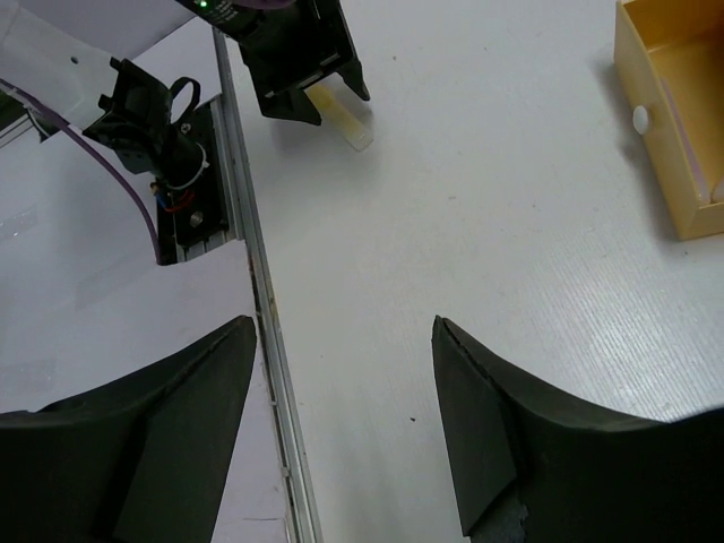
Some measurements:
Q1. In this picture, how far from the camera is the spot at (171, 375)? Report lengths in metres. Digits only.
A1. 0.093

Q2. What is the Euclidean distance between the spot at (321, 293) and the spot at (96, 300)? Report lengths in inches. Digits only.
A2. 13.1

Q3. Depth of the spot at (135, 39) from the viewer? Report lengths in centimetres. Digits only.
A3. 69.9

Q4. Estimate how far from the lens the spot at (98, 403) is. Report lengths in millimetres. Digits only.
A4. 76

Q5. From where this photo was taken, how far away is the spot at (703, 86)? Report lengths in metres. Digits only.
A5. 0.357

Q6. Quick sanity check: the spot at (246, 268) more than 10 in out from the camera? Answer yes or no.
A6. Yes

